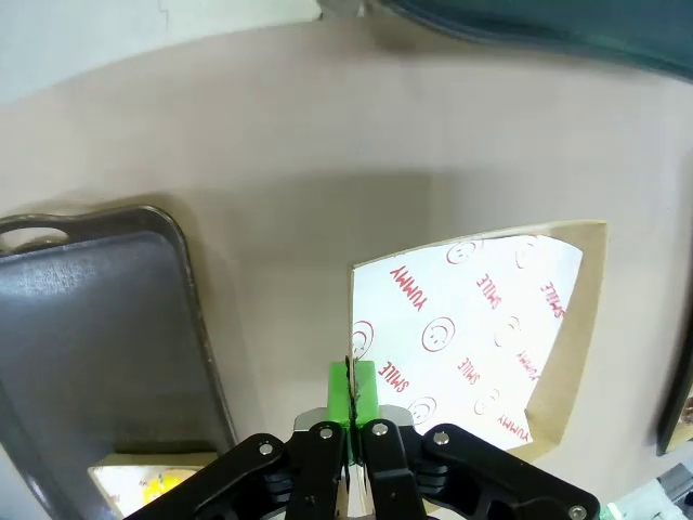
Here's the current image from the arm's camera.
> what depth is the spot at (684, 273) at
Roughly 0.303 m.
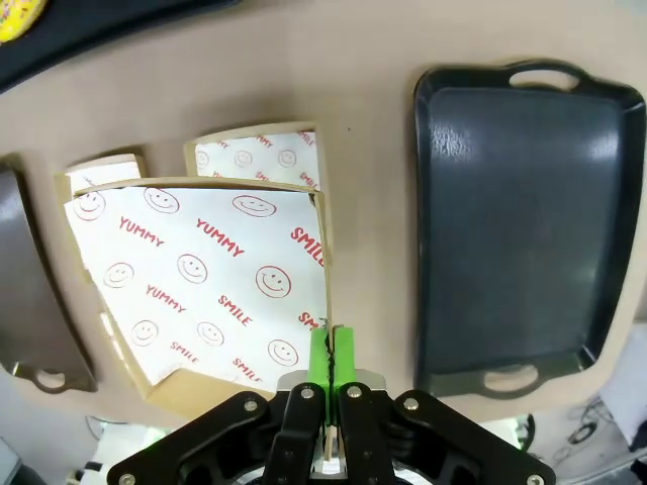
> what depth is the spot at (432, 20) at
Roughly 0.289 m.
